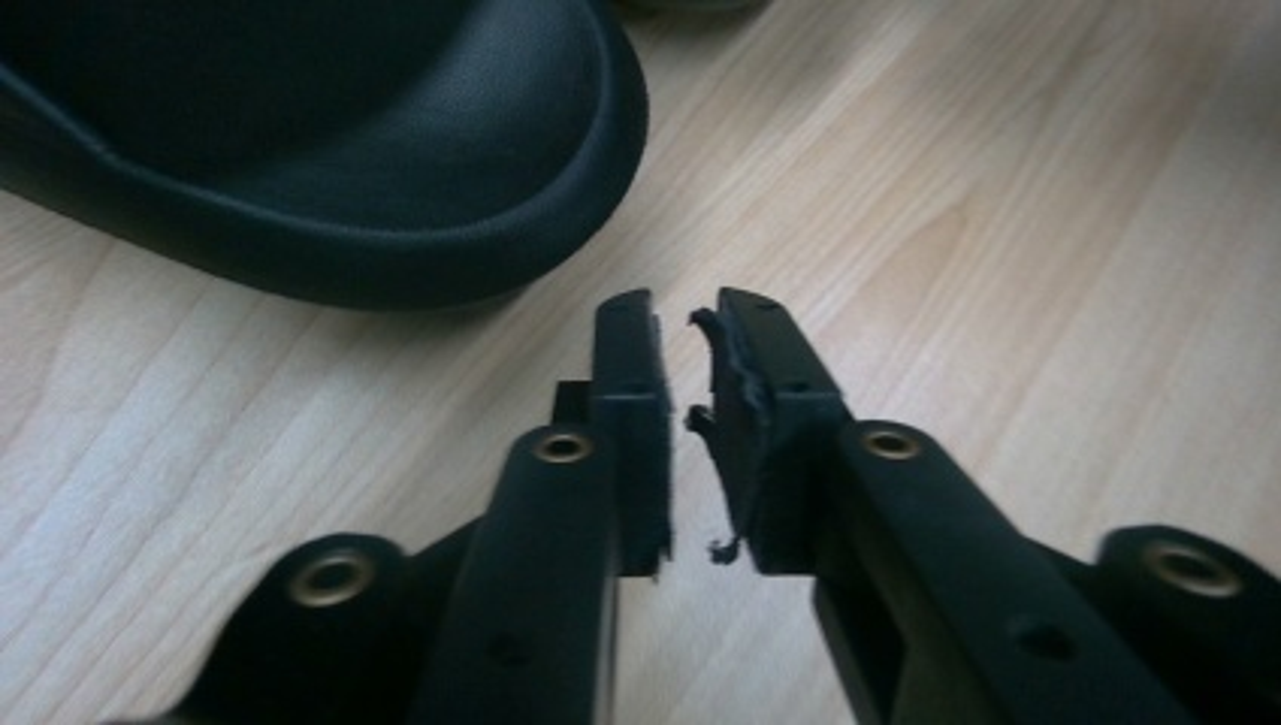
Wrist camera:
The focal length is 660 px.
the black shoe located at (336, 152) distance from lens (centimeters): 10.6
